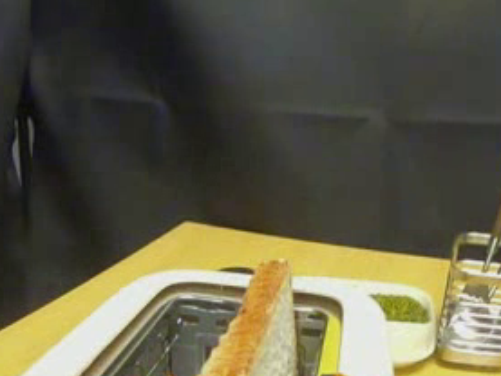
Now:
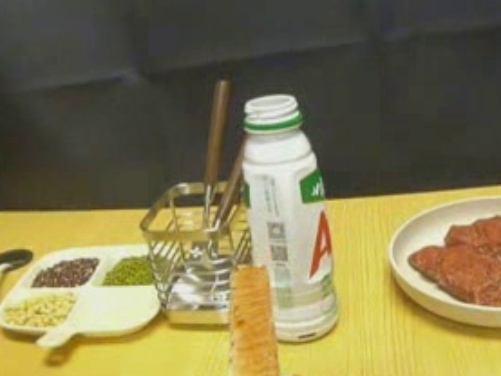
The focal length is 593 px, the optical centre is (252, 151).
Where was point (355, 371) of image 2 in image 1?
out of view
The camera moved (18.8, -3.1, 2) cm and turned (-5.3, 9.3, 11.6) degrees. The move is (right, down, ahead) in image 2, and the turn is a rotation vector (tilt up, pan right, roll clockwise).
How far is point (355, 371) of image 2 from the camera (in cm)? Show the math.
In image 1: out of view, so can't triangulate
Depth ≈ 39.1 cm
